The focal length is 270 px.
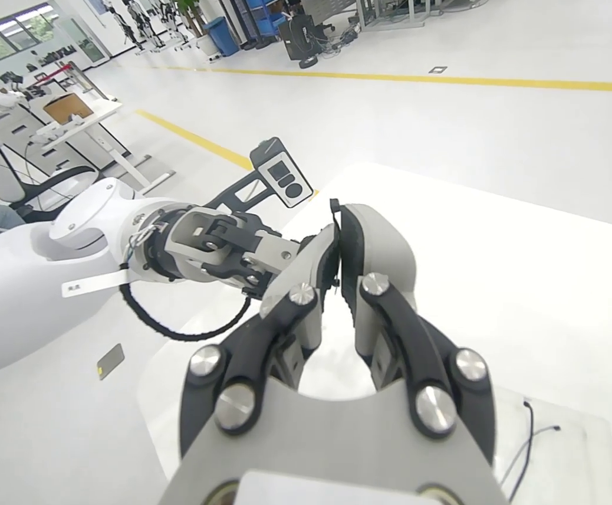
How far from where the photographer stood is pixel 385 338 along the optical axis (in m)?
0.081

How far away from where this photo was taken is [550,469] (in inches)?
9.37

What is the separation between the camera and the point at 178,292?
1669mm

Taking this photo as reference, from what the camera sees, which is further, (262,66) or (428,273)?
(262,66)

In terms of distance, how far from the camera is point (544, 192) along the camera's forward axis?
1072 mm

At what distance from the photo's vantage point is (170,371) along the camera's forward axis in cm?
46.9

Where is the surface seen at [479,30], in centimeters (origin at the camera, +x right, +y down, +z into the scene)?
(168.7, -215.9, 211.1)

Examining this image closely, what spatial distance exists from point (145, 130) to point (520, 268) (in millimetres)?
4484

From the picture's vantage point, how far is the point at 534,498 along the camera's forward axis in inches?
9.24

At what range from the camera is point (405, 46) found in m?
2.477

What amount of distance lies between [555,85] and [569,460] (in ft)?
7.200

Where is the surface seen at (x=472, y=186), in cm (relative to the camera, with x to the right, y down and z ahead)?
(87.4, -34.5, 123.5)

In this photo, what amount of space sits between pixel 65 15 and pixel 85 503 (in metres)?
7.288

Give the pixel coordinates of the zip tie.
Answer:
(335,206)

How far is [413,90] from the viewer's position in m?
1.951

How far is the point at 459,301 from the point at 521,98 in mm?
1940

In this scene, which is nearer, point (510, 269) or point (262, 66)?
point (510, 269)

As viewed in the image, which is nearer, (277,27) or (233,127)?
(233,127)
